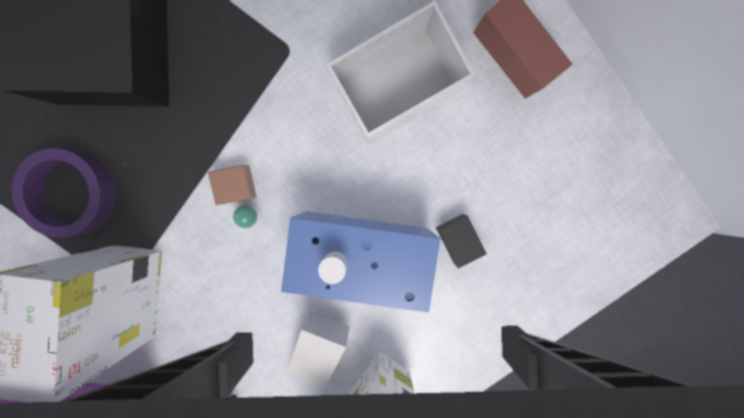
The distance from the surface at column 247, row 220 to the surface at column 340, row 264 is 14 centimetres.
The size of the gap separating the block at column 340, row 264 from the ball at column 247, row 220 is 5 centimetres.
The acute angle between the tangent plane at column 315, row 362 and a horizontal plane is 33°.
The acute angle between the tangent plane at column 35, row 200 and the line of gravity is 0°.
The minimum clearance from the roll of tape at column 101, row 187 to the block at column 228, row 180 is 12 centimetres.
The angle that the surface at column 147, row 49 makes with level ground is 90°.
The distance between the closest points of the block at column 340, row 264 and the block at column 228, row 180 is 6 centimetres.
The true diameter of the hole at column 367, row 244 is 1 centimetre.
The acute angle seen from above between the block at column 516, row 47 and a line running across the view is 50°.
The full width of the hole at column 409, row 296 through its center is 1 centimetre.
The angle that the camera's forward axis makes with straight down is 4°.
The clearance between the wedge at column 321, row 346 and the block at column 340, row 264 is 5 centimetres.
